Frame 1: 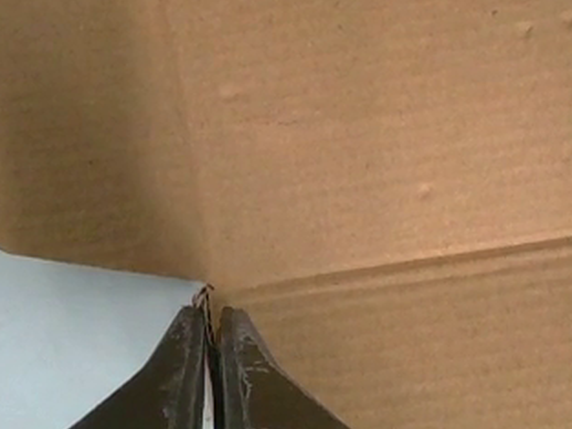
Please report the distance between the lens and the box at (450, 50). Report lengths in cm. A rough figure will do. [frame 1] 15 cm
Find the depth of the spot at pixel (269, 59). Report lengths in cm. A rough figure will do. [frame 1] 15 cm
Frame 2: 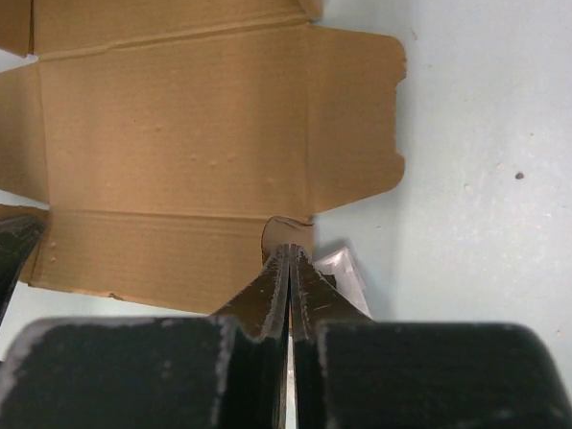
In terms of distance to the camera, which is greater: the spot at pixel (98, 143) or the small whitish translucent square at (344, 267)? the spot at pixel (98, 143)
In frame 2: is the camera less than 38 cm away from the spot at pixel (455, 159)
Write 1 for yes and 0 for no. 1
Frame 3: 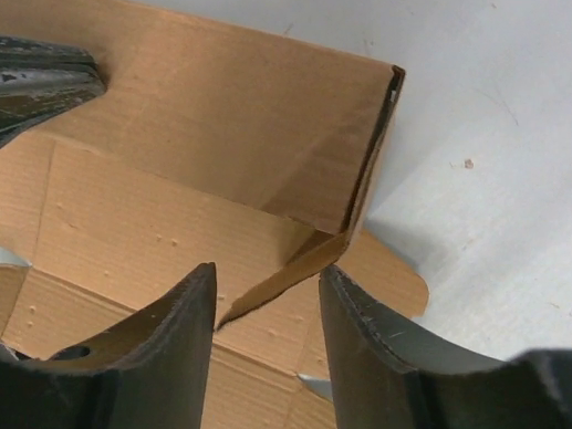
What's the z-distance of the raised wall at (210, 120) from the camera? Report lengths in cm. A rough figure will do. 12 cm
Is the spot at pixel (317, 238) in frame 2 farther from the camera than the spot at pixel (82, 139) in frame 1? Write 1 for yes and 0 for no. 1
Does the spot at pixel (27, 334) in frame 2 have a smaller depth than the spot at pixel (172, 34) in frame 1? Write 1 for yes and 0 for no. 1
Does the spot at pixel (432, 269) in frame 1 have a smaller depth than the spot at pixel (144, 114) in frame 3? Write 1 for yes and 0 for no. 0
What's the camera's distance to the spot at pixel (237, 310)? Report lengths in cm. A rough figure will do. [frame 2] 9 cm
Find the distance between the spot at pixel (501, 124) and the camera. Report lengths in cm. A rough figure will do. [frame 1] 16 cm
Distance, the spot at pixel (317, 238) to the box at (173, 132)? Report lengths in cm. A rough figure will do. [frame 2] 9 cm
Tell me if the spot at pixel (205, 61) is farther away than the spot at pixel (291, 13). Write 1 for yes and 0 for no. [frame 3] 0
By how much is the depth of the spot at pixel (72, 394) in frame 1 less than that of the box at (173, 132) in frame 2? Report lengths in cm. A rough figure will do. 4 cm
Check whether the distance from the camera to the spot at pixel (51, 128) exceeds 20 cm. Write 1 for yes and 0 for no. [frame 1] 0
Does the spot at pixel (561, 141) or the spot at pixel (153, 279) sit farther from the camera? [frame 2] the spot at pixel (153, 279)
